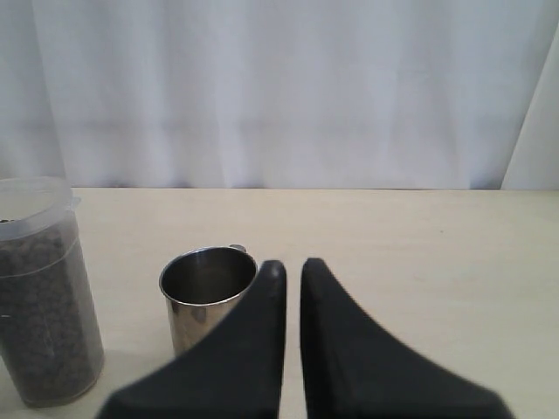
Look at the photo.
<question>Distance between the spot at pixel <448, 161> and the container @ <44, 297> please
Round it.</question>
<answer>0.64 m</answer>
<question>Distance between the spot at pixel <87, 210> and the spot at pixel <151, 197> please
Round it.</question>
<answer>0.10 m</answer>
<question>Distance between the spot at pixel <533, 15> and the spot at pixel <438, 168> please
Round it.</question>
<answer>0.26 m</answer>
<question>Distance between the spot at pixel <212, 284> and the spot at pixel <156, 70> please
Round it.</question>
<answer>0.41 m</answer>
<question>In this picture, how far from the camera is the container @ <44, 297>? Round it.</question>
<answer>0.32 m</answer>
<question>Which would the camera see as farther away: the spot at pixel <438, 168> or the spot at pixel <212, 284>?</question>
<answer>the spot at pixel <438, 168></answer>
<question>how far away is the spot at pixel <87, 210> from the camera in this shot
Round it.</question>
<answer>0.69 m</answer>
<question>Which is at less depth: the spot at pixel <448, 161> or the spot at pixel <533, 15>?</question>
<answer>the spot at pixel <533, 15></answer>
